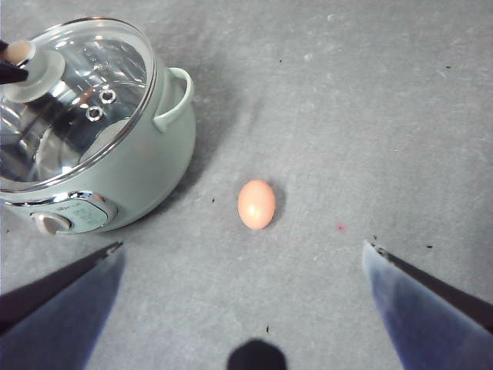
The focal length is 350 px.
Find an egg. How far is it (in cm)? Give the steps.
Position in the image: (256, 204)
Endpoints: (256, 179), (256, 229)
Size in the image = 229 − 179 = 50 px
True size ≈ 5.8 cm
Depth = focal length × true size ÷ size in the image = 350 × 5.8 ÷ 50 = 40.6 cm
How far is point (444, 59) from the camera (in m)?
0.45
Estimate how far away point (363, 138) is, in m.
0.42
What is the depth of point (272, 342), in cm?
34.5
